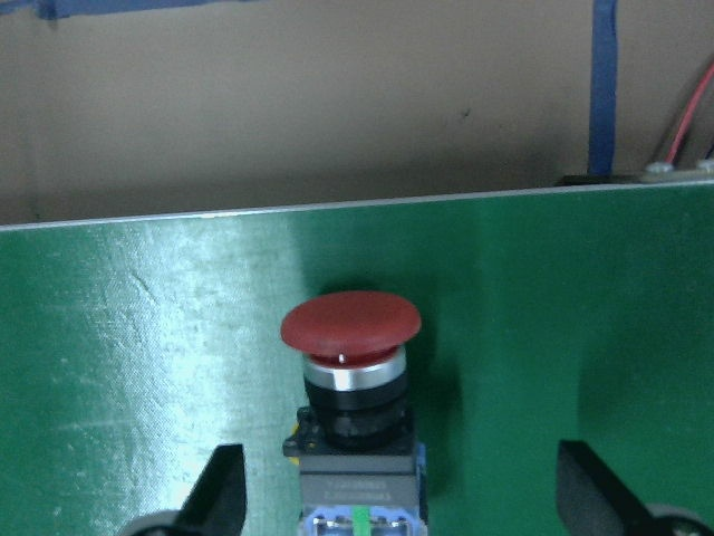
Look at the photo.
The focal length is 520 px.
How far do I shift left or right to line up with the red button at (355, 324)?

1.3 centimeters to the left

